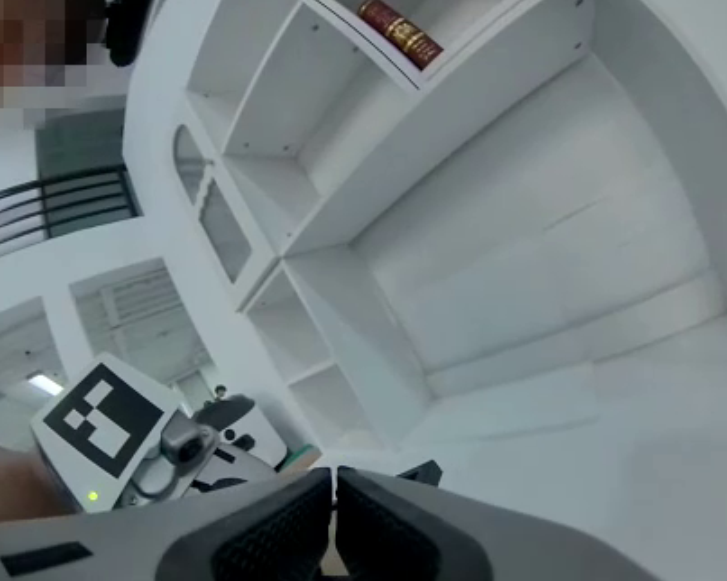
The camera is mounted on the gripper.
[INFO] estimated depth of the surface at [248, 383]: 1511 mm
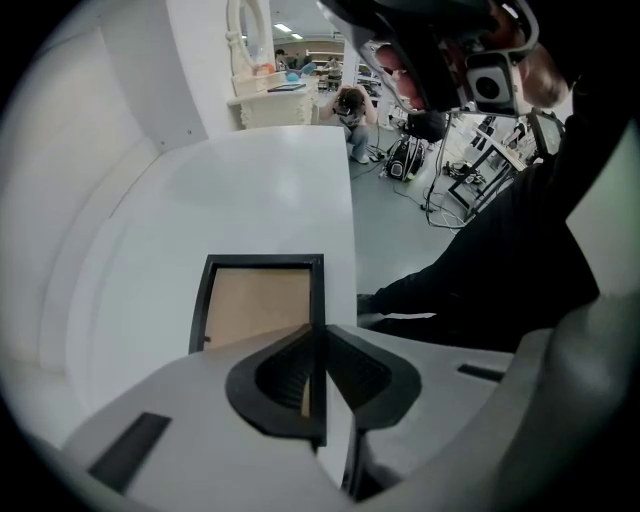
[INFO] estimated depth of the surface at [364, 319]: 770 mm
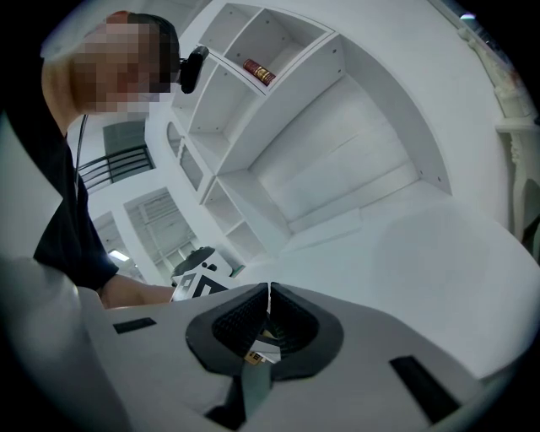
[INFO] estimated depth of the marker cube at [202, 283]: 131 mm
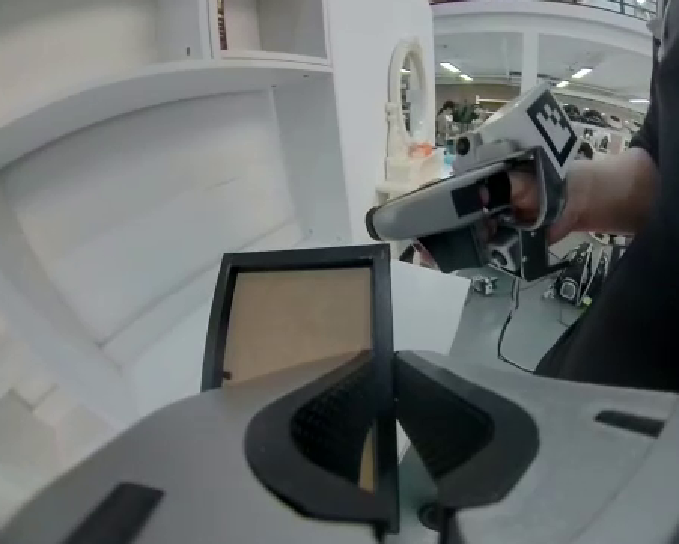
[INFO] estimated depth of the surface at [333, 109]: 483 mm
